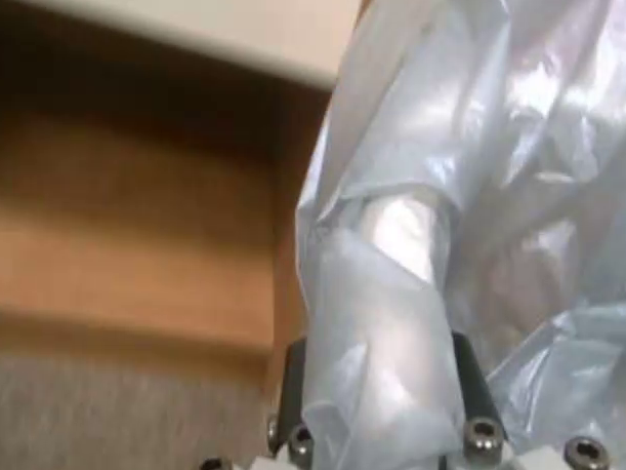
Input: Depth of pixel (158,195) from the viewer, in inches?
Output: 20.6in.
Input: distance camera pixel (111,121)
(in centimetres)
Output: 56.4cm.
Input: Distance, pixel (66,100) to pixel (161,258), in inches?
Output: 7.7in.
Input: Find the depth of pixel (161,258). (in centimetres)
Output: 48.2cm.
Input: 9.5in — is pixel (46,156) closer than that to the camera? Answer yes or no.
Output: No.
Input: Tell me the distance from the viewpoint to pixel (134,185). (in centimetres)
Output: 52.1cm.
